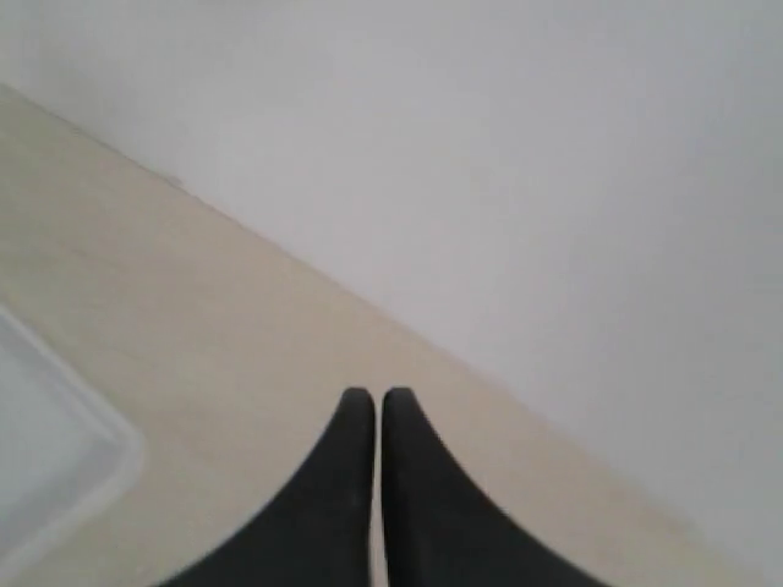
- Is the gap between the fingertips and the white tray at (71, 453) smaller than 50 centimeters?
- yes
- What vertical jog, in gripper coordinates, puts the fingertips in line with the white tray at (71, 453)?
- 16.6 centimeters down
